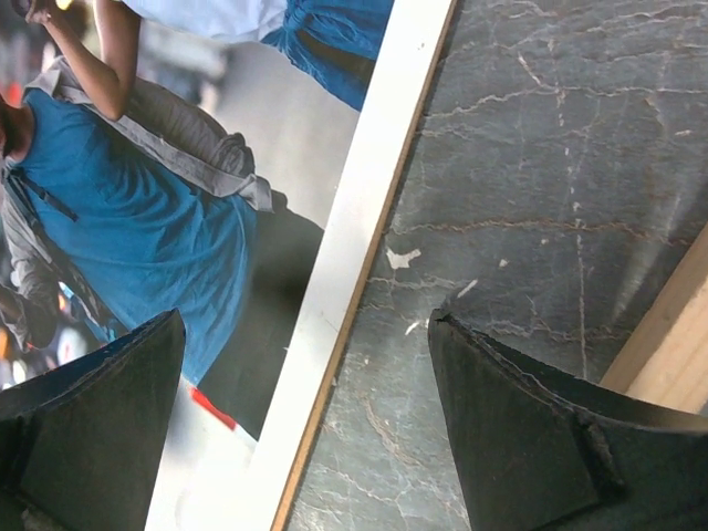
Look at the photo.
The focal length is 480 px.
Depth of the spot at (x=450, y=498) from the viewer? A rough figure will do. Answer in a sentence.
The camera is separated from the spot at (x=450, y=498) by 7 inches.
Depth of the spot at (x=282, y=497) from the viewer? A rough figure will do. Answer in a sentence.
The camera is separated from the spot at (x=282, y=497) by 7 inches.
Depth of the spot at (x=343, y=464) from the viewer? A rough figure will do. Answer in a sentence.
The camera is separated from the spot at (x=343, y=464) by 7 inches.
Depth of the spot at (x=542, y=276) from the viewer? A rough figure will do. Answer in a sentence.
The camera is separated from the spot at (x=542, y=276) by 6 inches.
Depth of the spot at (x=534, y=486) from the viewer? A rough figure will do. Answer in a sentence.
The camera is separated from the spot at (x=534, y=486) by 3 inches.
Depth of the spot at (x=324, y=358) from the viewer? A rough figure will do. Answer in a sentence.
The camera is separated from the spot at (x=324, y=358) by 7 inches.
